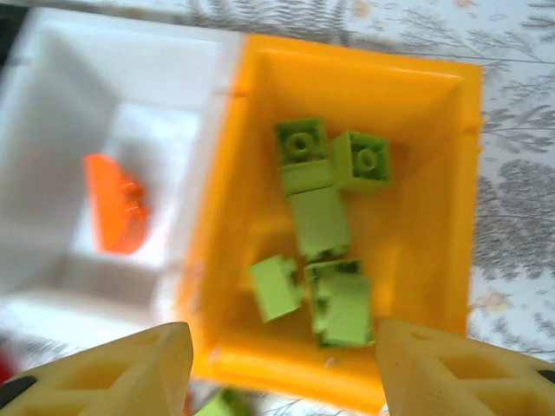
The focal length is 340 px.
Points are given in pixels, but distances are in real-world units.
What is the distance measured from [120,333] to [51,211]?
92mm

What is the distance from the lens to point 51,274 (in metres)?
0.22

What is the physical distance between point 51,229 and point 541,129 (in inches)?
13.18

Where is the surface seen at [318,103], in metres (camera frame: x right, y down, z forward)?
(0.023, -0.063, 0.206)

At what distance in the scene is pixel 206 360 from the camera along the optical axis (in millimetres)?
169

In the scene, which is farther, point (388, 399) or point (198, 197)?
point (198, 197)

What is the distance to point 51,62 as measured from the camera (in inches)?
7.42

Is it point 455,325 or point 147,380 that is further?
point 455,325

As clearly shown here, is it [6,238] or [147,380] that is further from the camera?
[6,238]

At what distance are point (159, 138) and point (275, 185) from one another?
9.4cm

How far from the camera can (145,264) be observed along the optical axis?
22.8 cm

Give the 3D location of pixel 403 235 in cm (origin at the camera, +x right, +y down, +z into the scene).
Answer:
(7.8, 1.7, 21.4)

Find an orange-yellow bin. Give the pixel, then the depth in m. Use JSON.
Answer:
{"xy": [416, 173], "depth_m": 0.210}

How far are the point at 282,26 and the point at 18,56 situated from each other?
0.18 metres

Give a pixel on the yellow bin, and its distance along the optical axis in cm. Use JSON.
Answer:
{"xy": [434, 173], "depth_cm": 18.1}

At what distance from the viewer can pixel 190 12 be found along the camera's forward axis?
0.28 meters

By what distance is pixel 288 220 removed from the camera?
0.23 metres

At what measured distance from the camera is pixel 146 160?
245 mm

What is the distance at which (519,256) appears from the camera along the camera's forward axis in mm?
215
